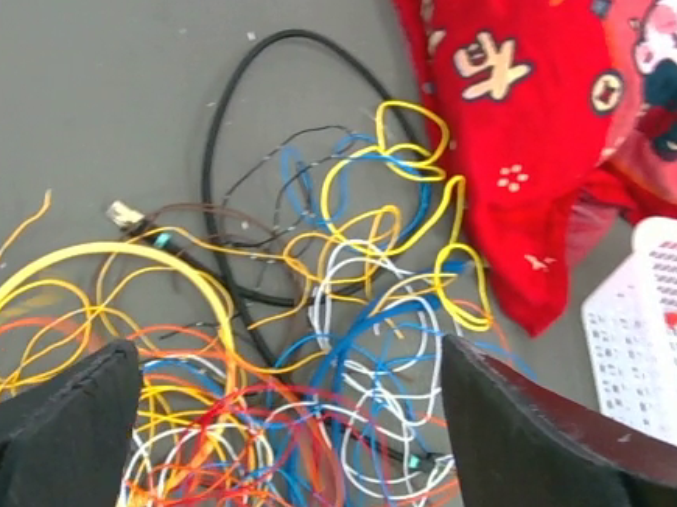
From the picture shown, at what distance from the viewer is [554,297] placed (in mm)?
527

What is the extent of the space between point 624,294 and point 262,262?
30.1 cm

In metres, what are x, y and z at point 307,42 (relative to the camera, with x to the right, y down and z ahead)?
(-0.029, -0.192, 0.560)

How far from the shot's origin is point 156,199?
424mm

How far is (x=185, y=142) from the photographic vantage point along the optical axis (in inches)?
17.93

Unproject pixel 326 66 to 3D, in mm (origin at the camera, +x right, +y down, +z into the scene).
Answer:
(-12, -170, 558)

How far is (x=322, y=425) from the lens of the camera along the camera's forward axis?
1.340 ft

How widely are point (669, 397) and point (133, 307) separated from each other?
375 millimetres

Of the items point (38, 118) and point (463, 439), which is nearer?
point (463, 439)

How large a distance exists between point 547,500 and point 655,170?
597mm

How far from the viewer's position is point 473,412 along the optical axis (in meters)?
0.122

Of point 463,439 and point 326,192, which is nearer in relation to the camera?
point 463,439

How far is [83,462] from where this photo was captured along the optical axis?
0.104 m

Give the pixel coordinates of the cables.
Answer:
[321,288]

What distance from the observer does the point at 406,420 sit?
17.06 inches

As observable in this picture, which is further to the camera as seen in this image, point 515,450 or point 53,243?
point 53,243

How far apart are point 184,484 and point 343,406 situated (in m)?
0.125

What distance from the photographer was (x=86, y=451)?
106 millimetres
